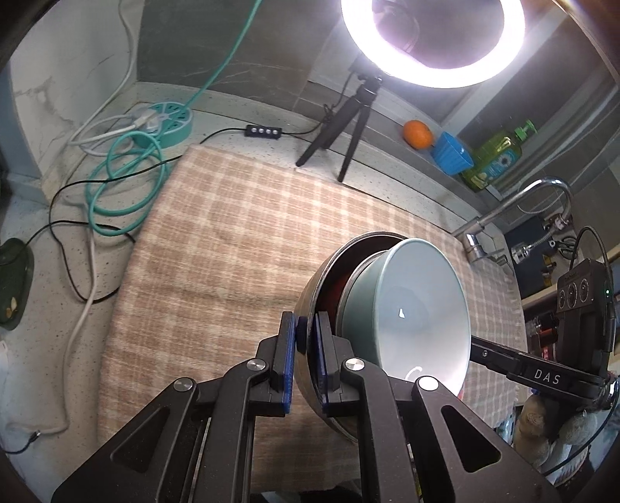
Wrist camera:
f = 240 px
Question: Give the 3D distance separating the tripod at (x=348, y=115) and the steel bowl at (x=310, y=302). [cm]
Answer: ~32.8 cm.

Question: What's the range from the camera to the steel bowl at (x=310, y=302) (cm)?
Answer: ~11.7 cm.

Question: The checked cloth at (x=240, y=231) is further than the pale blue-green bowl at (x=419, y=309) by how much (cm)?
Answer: ~12.8 cm.

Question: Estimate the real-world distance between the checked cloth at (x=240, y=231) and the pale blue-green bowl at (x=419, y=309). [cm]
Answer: ~21.0 cm.

